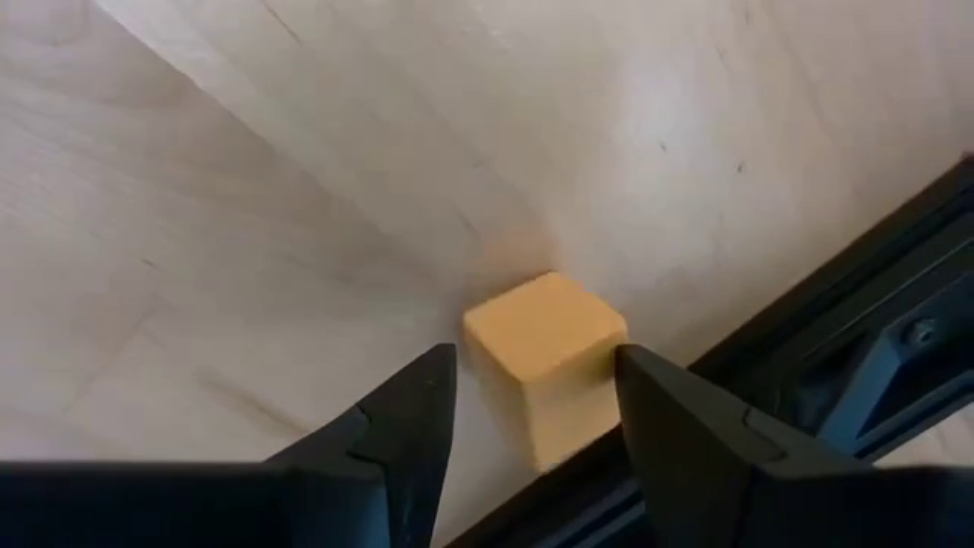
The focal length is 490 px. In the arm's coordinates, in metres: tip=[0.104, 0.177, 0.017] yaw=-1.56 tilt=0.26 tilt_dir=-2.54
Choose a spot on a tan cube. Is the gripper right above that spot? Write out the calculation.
Tan cube: at (544, 343)
Spot straight below the gripper: (537, 360)
Offset right in the image ≈ 0.002 m
Offset up in the image ≈ 0.004 m
Image right, in the arm's axes = (cos(yaw), sin(yaw)) = (cos(-1.56), sin(-1.56)) = (0.011, -1.000)
Image up, in the arm's axes = (-sin(yaw), cos(yaw)) = (1.000, 0.011)
Move = offset right · image right + offset up · image up = 0.002 · (0.011, -1.000) + 0.004 · (1.000, 0.011) = (0.004, -0.002) m
Goal = tip + move = (0.104, 0.177) + (0.004, -0.002) = (0.108, 0.175) m
Length of the move = √(0.004² + (-0.002)²) = 0.004 m
Lined up (within 0.02 m)? 0.004 < 0.02, so yes
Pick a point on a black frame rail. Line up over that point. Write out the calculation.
Black frame rail: at (853, 350)
Spot straight below the gripper: (537, 360)
Offset right in the image ≈ 0.089 m
Offset up in the image ≈ -0.013 m, after correcting for the viewing angle (in raw pixels, the point is above the landing spot)
Image right, in the arm's axes = (cos(yaw), sin(yaw)) = (cos(-1.56), sin(-1.56)) = (0.011, -1.000)
Image up, in the arm's axes = (-sin(yaw), cos(yaw)) = (1.000, 0.011)
Move = offset right · image right + offset up · image up = 0.089 · (0.011, -1.000) + (-0.013) · (1.000, 0.011) = (-0.012, -0.089) m
Goal = tip + move = (0.104, 0.177) + (-0.012, -0.089) = (0.092, 0.088) m
Length of the move = √((-0.012)² + (-0.089)²) = 0.090 m
Lined up already (within 0.02 m)? 0.090 ≥ 0.02, so no
